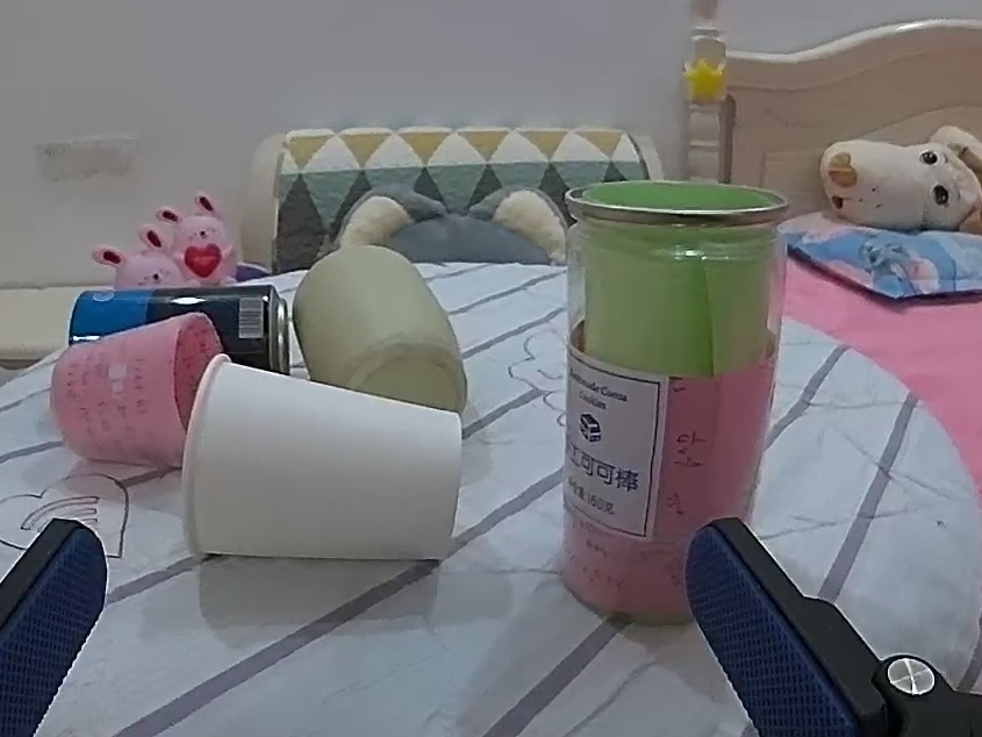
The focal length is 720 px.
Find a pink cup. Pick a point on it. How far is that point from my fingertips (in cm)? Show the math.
Where the fingertips would meet: pixel (390, 505), depth ≈ 13.1 cm
Pink cup: pixel (129, 387), depth ≈ 28.6 cm
Forward = object depth - fingertip depth = 28.6 - 13.1 = 15.5 cm
Right of the fingertips ≈ -11.0 cm
Down from the fingertips ≈ -0.6 cm
Total distance = √(forward² + right² + down²) = √(15.5² + (-11.0)² + (-0.6)²) = 19.0 cm
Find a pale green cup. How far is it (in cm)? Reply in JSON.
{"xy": [379, 335], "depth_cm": 31.3}
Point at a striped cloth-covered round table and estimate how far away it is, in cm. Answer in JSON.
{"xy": [408, 718], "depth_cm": 17.4}
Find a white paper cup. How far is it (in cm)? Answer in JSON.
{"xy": [321, 477], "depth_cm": 22.0}
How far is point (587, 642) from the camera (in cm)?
20.0
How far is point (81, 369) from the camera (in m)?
0.295
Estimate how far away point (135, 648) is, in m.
0.198
